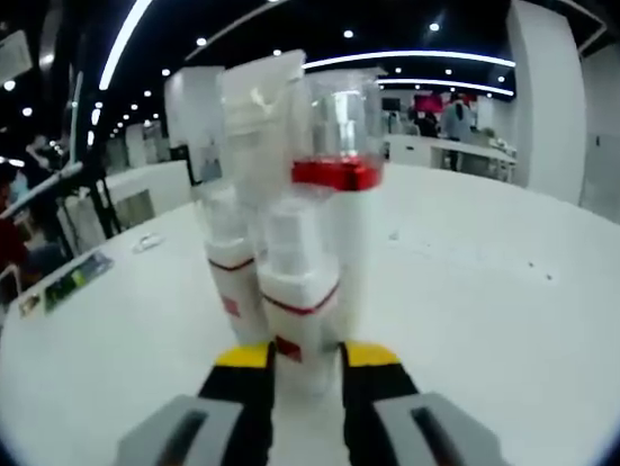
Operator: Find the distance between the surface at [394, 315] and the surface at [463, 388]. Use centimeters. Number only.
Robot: 8.6
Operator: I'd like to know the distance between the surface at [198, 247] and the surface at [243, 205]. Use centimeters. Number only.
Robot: 24.2
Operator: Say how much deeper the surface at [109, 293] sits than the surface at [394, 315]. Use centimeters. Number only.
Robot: 3.8
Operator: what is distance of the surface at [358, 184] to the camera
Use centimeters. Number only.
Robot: 8.3
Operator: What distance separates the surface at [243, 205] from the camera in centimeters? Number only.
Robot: 11.1
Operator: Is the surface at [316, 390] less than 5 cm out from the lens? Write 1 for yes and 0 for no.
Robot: 0
